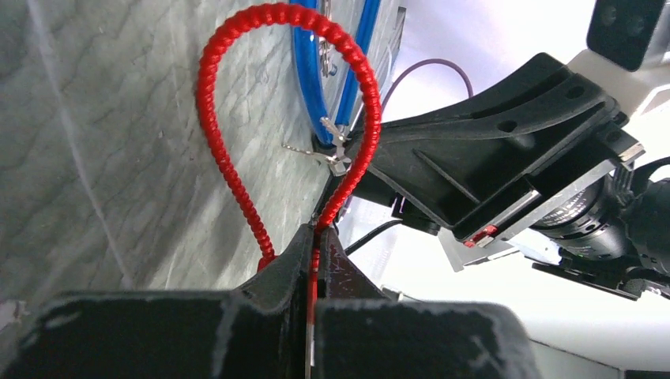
From the lens, the spot at pixel <410, 151> is about eighteen centimetres away.
From the viewpoint of this photo, the spot at pixel <298, 98> is twenty centimetres away.
The spot at pixel <467, 58> lies at roughly fifty-seven centimetres from the camera.
Measured point to point, the spot at pixel <219, 354> and the spot at pixel <410, 151> are sixteen centimetres apart.
The camera is separated from the spot at pixel <461, 204> by twenty centimetres.
Looking through the camera, the spot at pixel <506, 223> is about nineteen centimetres away.
Between the spot at pixel <219, 354> and the spot at pixel <496, 234>, the nearer to the camera turns out to be the spot at pixel <219, 354>.
